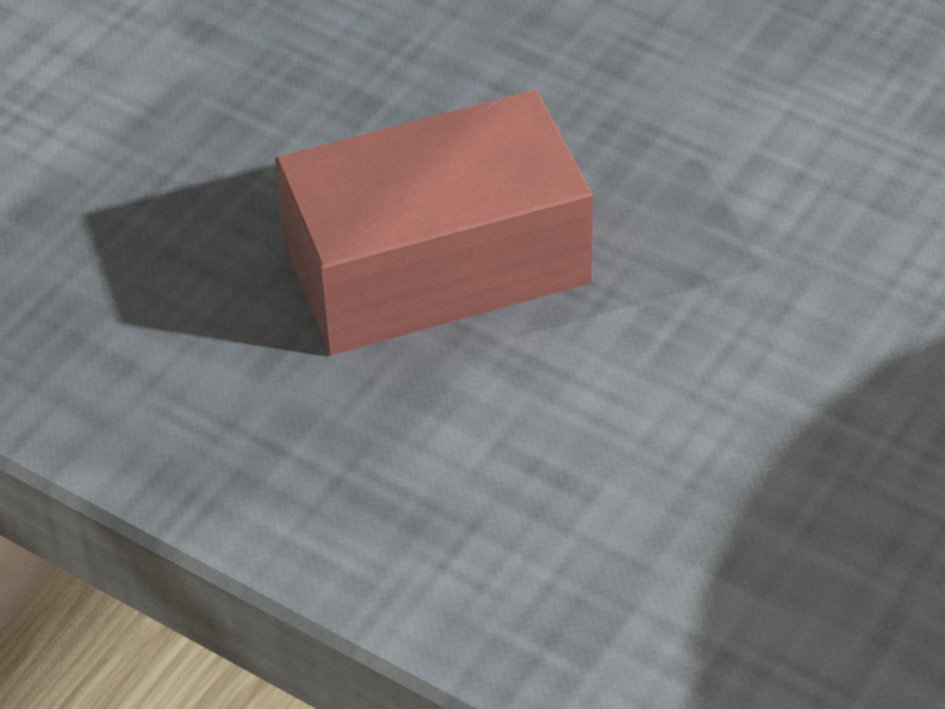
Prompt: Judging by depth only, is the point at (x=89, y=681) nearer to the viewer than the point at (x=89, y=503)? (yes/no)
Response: no

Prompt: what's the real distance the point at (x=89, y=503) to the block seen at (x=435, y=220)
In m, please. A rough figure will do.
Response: 0.09

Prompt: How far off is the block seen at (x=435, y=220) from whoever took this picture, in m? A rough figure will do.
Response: 0.52

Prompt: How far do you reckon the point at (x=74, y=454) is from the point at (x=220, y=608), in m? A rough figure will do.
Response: 0.04

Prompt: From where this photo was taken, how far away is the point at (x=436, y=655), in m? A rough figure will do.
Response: 0.48

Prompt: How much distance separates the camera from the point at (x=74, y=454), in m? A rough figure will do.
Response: 0.52

